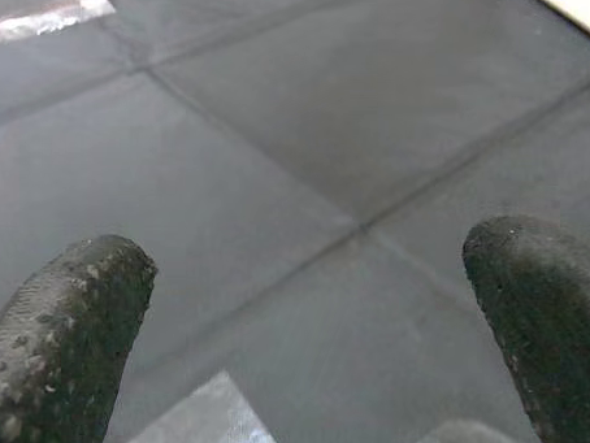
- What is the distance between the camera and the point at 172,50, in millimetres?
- 329 mm
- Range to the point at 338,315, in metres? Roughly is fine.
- 0.17 m
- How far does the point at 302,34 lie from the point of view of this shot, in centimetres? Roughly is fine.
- 33 cm
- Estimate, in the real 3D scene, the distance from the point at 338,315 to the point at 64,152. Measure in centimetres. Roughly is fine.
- 17 cm
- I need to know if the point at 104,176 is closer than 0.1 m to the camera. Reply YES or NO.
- NO
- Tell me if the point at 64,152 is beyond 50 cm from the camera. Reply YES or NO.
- NO
